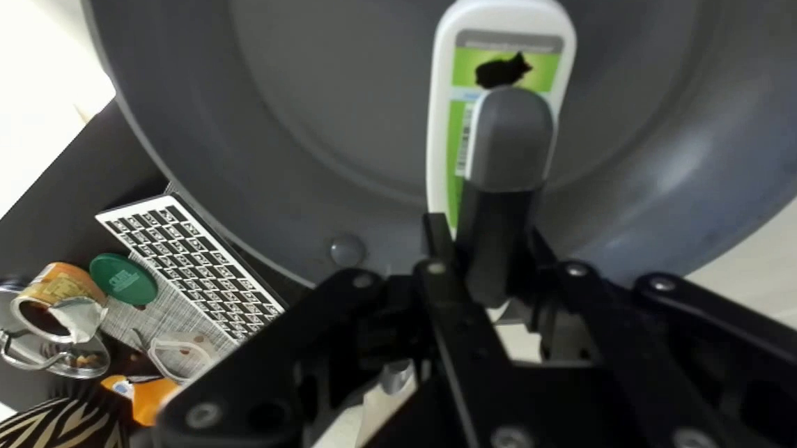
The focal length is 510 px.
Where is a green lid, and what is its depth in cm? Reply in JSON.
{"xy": [122, 279], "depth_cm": 65.9}
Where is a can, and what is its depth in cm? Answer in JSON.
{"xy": [72, 280], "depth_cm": 65.5}
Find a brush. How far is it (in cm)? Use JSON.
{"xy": [469, 65], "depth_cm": 15.0}
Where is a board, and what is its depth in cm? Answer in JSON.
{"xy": [191, 260], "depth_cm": 54.2}
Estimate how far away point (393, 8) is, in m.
0.181
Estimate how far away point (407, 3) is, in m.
0.179
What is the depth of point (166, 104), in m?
0.175
